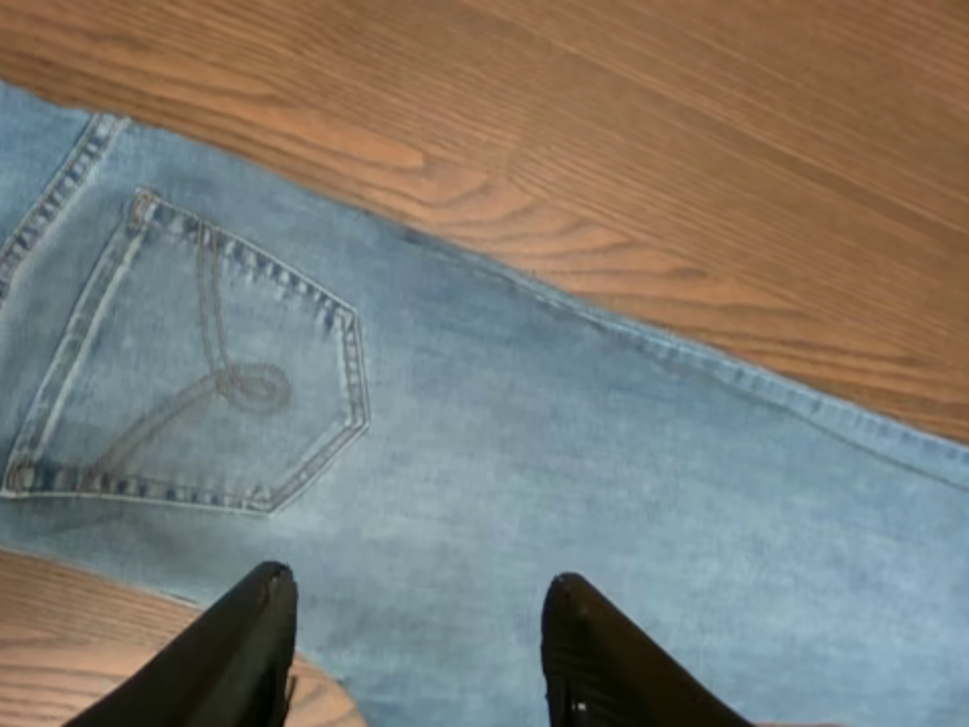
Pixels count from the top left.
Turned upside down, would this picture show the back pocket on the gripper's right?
Yes
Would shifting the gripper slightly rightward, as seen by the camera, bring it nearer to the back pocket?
No
